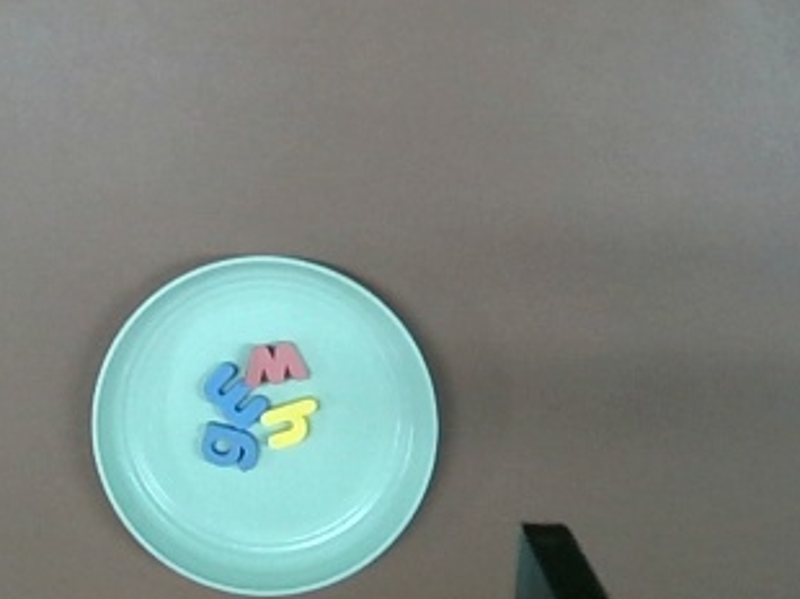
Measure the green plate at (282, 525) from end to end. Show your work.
Real size ≈ 20.0 cm
Opposite edges: (94, 426), (437, 426)
Size in pixels = 437 - 94 = 343 px
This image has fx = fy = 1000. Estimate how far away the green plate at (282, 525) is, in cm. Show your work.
Distance = focal length × real size / size in pixels = 1000 × 20.0 / 343 = 58.3 cm
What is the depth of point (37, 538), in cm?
60.9
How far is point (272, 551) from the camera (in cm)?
59.5
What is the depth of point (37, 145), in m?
0.595
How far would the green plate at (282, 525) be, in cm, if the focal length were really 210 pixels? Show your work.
Distance = focal length × real size / size in pixels = 210 × 20.0 / 343 = 12.2 cm
